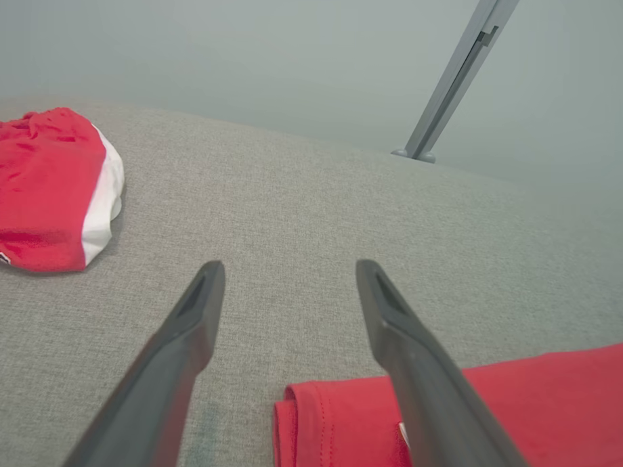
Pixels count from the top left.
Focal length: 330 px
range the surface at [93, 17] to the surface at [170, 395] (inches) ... 27
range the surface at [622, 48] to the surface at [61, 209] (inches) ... 36
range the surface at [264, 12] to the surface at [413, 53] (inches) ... 11
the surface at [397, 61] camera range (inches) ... 24
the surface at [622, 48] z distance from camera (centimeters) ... 61
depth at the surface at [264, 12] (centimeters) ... 54
